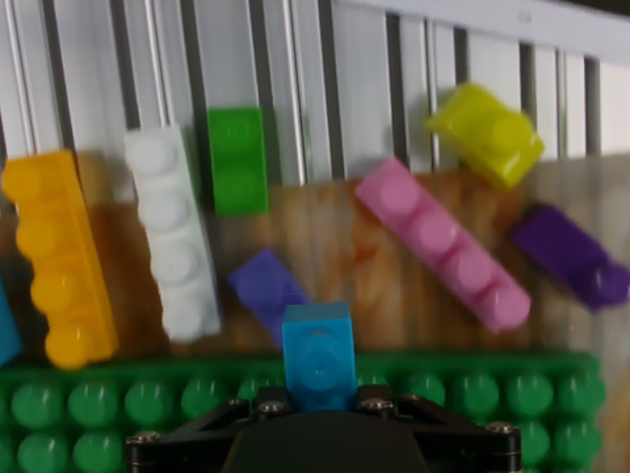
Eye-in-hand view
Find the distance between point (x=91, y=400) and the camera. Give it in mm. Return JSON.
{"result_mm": 341}
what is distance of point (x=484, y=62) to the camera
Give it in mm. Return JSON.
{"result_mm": 363}
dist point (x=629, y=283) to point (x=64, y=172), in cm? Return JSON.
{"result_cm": 32}
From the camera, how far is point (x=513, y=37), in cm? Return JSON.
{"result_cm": 36}
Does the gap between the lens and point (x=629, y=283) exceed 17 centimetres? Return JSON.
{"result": true}
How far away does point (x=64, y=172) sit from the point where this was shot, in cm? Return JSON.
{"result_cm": 34}
